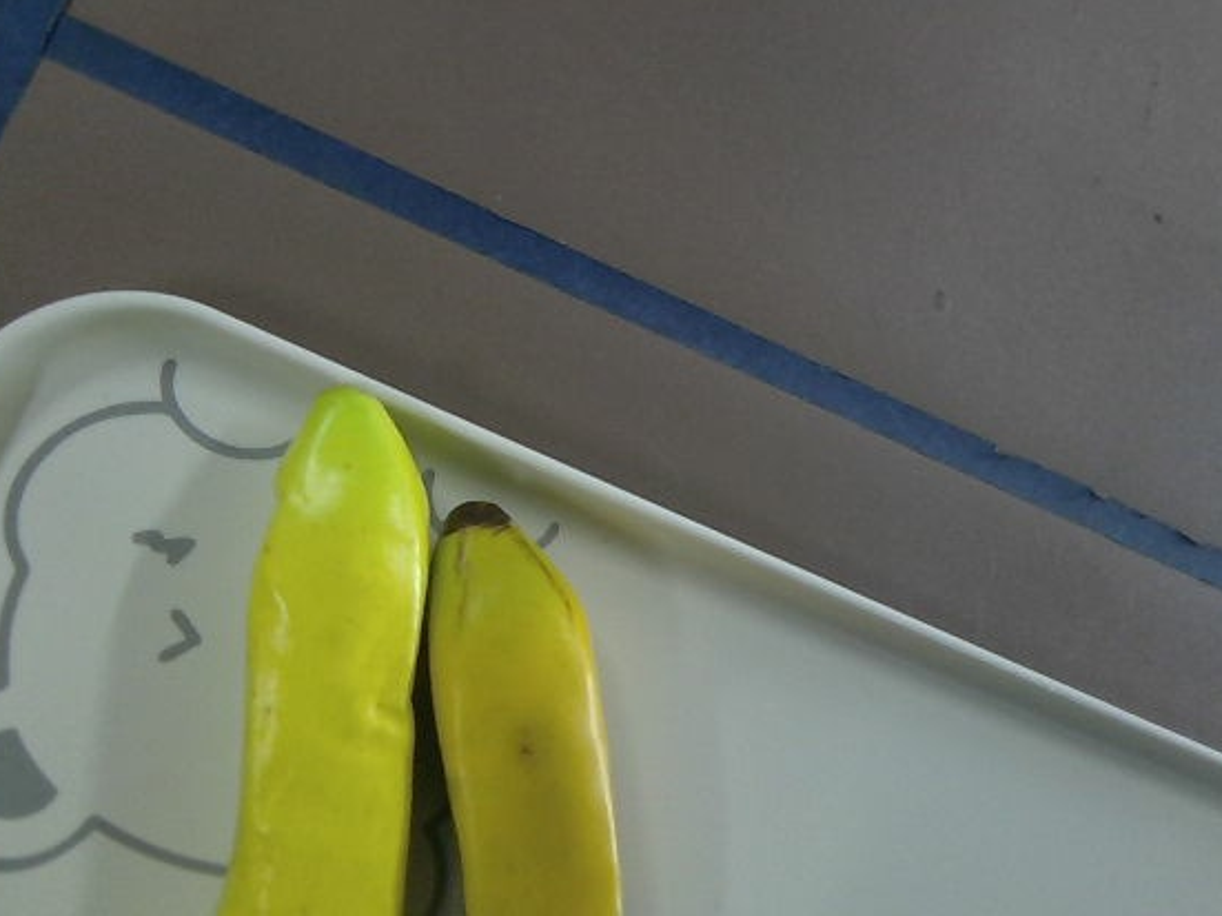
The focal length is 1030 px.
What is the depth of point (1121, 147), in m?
0.274
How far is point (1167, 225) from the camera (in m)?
0.276
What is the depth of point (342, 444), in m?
0.187
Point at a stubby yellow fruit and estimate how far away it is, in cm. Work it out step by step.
Location: (340, 577)
Edge pixels: (249, 648), (412, 664)
Span in the image = √((412 − 249)² + (664 − 648)²) = 164 px
Actual span ≈ 2.8 cm
Distance = focal length × actual span ÷ span in the image = 1030 × 2.8 ÷ 164 = 17.6 cm
